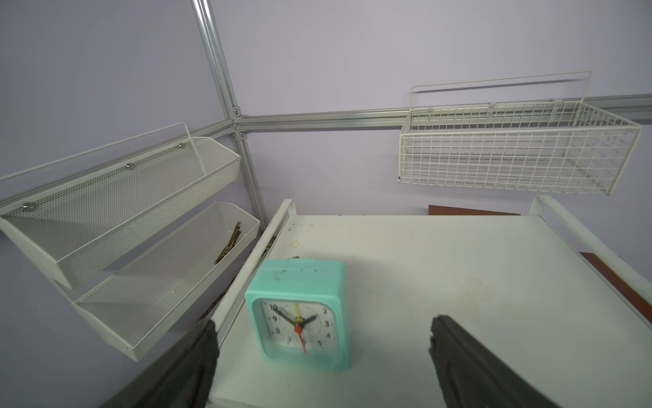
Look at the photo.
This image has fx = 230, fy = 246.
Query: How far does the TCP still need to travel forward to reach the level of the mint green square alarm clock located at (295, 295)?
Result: approx. 32 mm
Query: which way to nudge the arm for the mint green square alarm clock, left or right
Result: left
